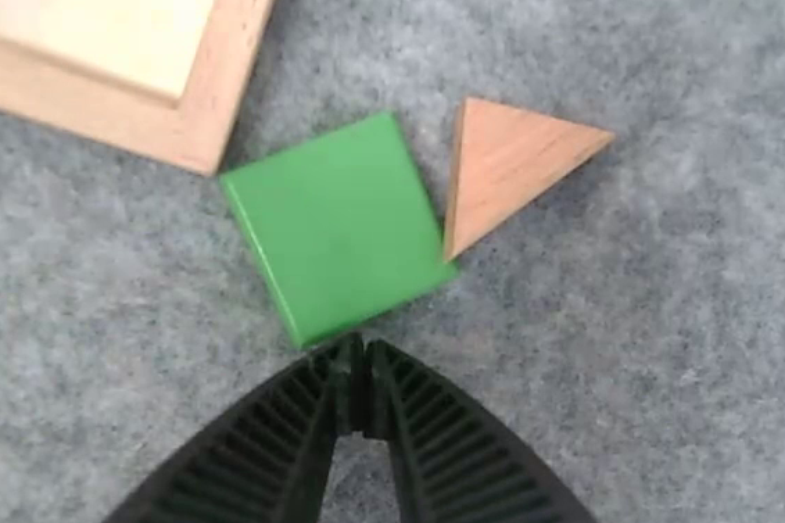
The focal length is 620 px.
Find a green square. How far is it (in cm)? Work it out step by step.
Pixel: (334, 215)
Opposite edges: (305, 142), (374, 313)
Size in pixels = √((374 - 305)² + (313 - 142)²) = 184 px
Physical size ≈ 3.5 cm
Depth = focal length · physical size / size in pixels = 620 · 3.5 / 184 = 11.8 cm
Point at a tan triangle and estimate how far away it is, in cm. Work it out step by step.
Pixel: (513, 153)
Opposite edges: (463, 106), (532, 200)
Size in pixels = √((532 - 463)² + (200 - 106)²) = 117 px
Physical size ≈ 2.3 cm
Depth = focal length · physical size / size in pixels = 620 · 2.3 / 117 = 12.2 cm
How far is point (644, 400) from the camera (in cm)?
14.3
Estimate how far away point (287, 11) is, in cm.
12.5
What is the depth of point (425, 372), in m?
0.114
